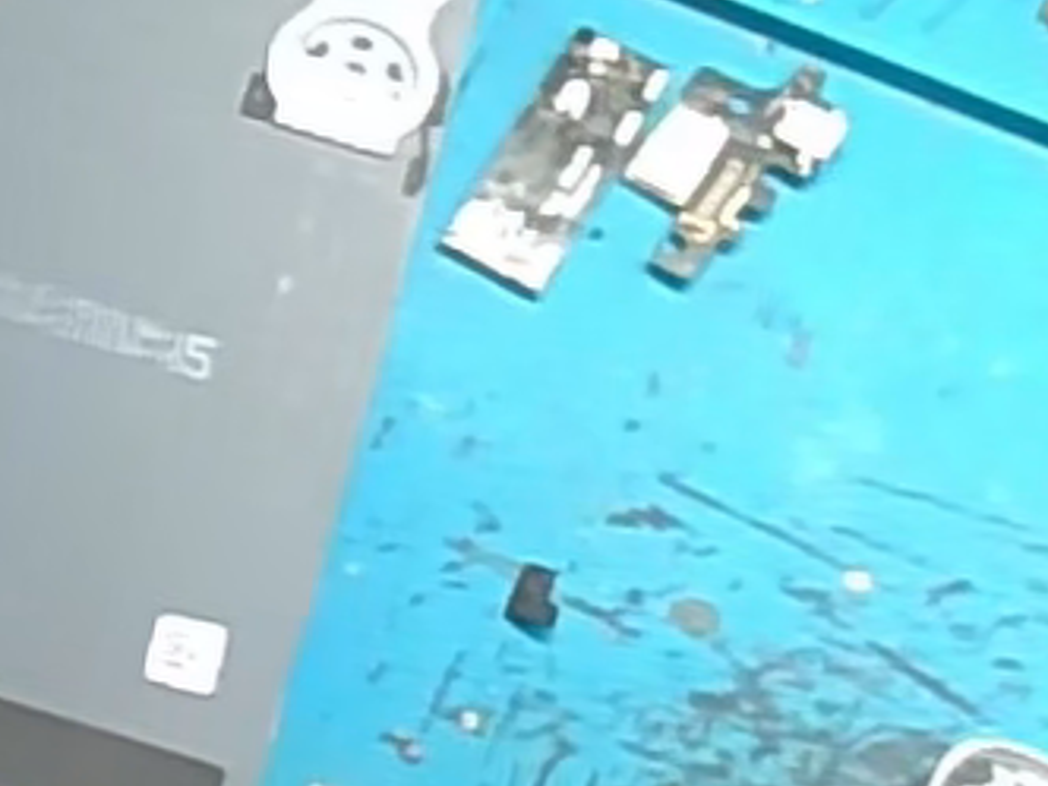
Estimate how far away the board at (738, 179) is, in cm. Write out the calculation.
Edge pixels: (648, 268), (835, 105)
Actual size: about 3.5 cm
Size in pixels = sqrt((835 - 648)^2 + (268 - 105)^2) = 248 px
Focal length: about 1960 px
Depth = focal length * actual size / size in pixels = 1960 * 3.5 / 248 = 27.7 cm
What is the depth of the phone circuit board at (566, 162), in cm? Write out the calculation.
Edge pixels: (625, 46), (486, 275)
Actual size: about 3.7 cm
Size in pixels = sqrt((625 - 486)^2 + (275 - 46)^2) = 268 px
Depth = focal length * actual size / size in pixels = 1960 * 3.7 / 268 = 27.1 cm
